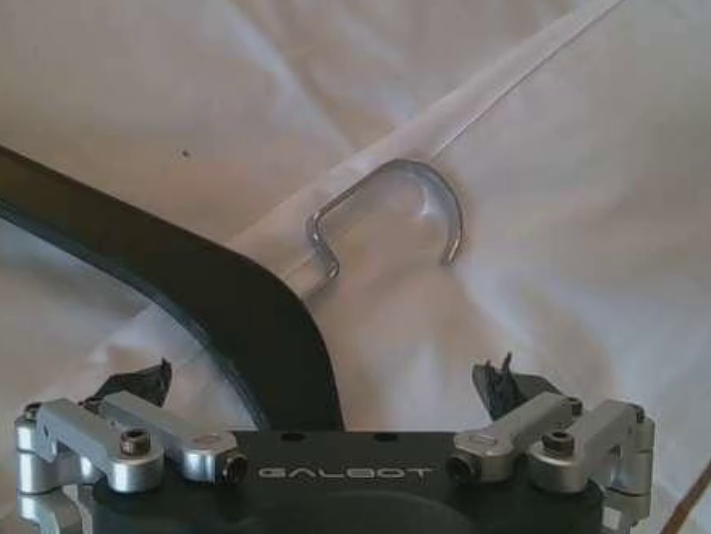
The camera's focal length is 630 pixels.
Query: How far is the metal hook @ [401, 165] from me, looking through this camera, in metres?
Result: 0.302 metres
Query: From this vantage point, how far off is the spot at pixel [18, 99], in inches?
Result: 9.9 inches
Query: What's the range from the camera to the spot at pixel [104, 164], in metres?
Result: 0.258 metres
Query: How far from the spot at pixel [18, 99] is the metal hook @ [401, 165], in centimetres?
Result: 17.3 centimetres
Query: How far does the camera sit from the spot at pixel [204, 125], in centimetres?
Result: 27.8 centimetres
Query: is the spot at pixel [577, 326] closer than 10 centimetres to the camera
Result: no
